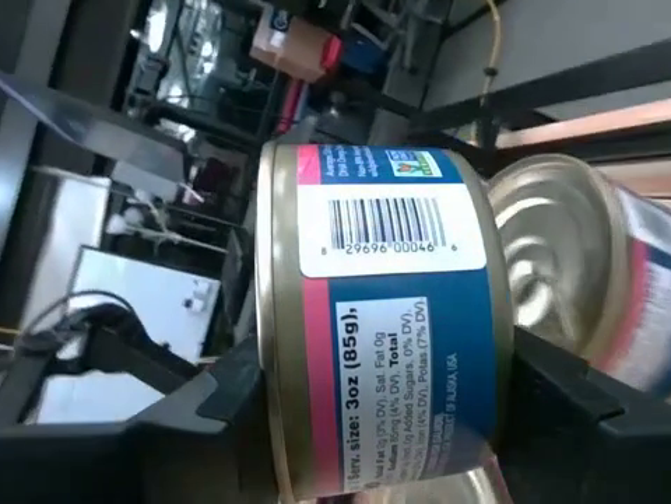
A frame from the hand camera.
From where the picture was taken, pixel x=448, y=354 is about 0.08 m away.
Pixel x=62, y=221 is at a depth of 2.86 m.
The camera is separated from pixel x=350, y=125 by 3.34 m.
